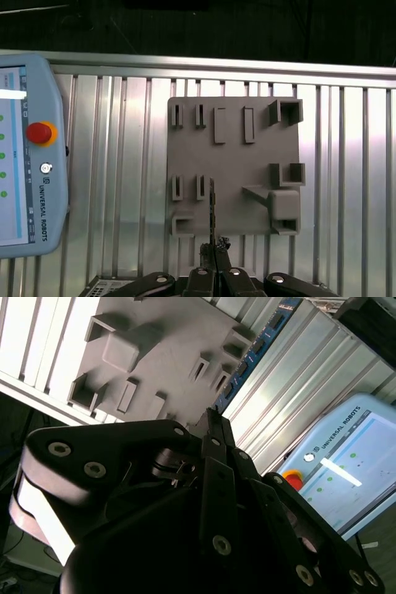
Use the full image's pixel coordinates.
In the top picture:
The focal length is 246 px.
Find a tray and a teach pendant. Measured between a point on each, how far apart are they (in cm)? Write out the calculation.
Tray: at (247, 167), depth ≈ 38.3 cm
Teach pendant: at (27, 154), depth ≈ 34.9 cm
Offset across the image ≈ 32.2 cm
Depth offset = 38.3 - 34.9 = 3.4 cm
Straight-line distance = sqrt(offset across the image^2 + depth offset^2) = sqrt(32.2^2 + 3.4^2) = 32.4 cm
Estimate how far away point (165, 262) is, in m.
0.38
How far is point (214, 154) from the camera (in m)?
0.38
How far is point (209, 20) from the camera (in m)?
1.20
